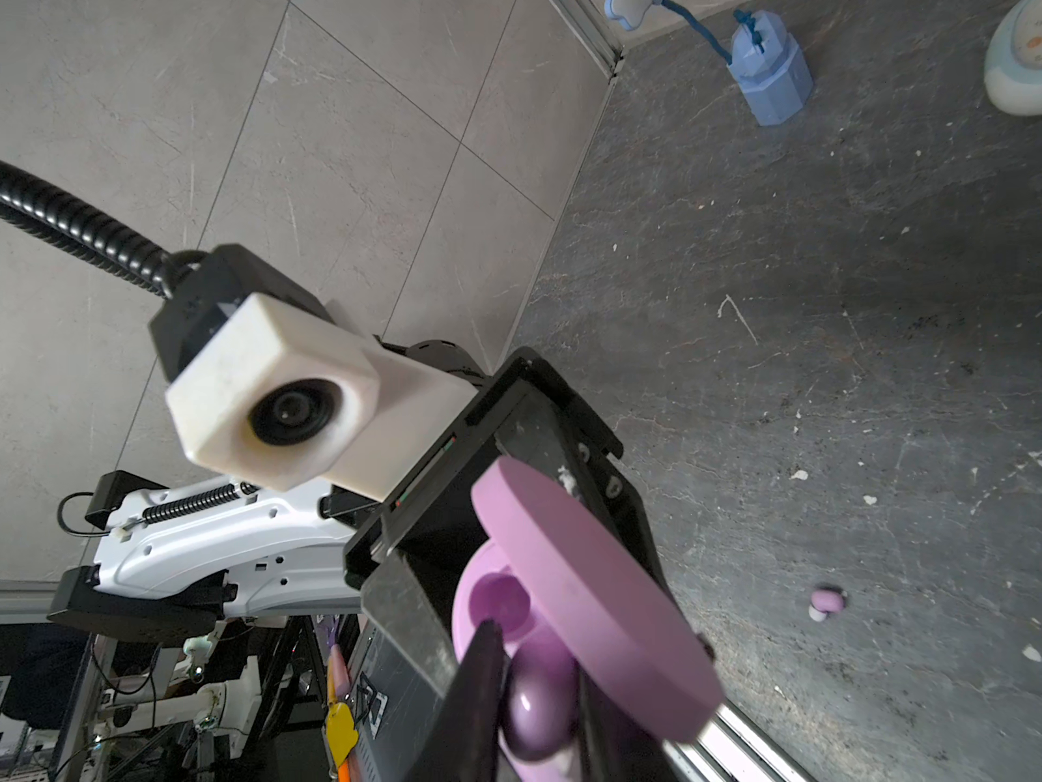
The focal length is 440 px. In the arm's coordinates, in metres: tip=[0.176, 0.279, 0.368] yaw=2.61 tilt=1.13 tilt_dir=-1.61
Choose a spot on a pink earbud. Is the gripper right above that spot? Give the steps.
Pink earbud: pixel (538, 704)
Where the gripper would land: (537, 642)
Error right in the picture ≈ 0.003 m
Error up in the picture ≈ -0.010 m
Picture right, in the arm's axes = (cos(yaw), sin(yaw)) = (cos(2.61), sin(2.61)) = (-0.862, 0.507)
Picture up, in the arm's axes = (-sin(yaw), cos(yaw)) = (-0.507, -0.862)
Move = error right × picture right + error up × picture up = 0.003 × (-0.862, 0.507) + (-0.010) × (-0.507, -0.862) = (0.002, 0.010) m
New position = tip + move = (0.176, 0.279) + (0.002, 0.010) = (0.178, 0.289) m
Distance to move = √(0.002² + 0.010²) = 0.010 m
Lined up (within 0.02 m)? 0.010 < 0.02, so yes
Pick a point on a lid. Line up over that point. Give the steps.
Lid: pixel (587, 610)
Where the gripper would land: (537, 642)
Error right in the picture ≈ 0.026 m
Error up in the picture ≈ 0.005 m
Picture right, in the arm's axes = (cos(yaw), sin(yaw)) = (cos(2.61), sin(2.61)) = (-0.862, 0.507)
Picture up, in the arm's axes = (-sin(yaw), cos(yaw)) = (-0.507, -0.862)
Move = error right × picture right + error up × picture up = 0.026 × (-0.862, 0.507) + 0.005 × (-0.507, -0.862) = (-0.025, 0.009) m
New position = tip + move = (0.176, 0.279) + (-0.025, 0.009) = (0.151, 0.288) m
Distance to move = √((-0.025)² + 0.009²) = 0.027 m
Lined up before the move (within 0.02 m)? 0.027 ≥ 0.02, so no
